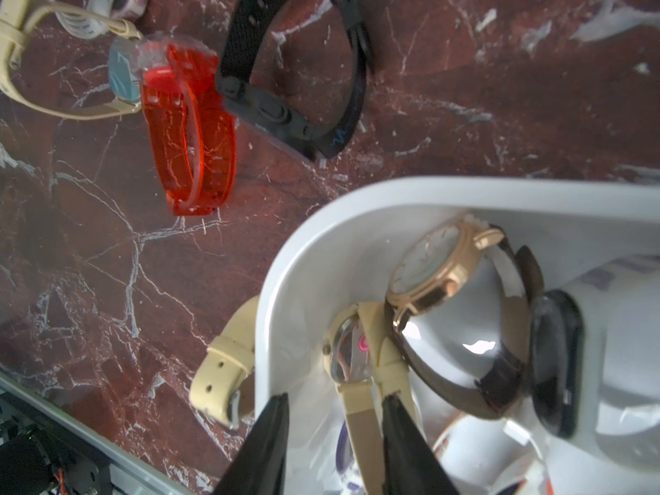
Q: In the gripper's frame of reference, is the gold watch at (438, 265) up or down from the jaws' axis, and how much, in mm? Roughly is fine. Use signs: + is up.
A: 40
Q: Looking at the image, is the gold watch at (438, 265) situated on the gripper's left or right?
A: right
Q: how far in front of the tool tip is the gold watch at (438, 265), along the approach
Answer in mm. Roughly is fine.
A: 20
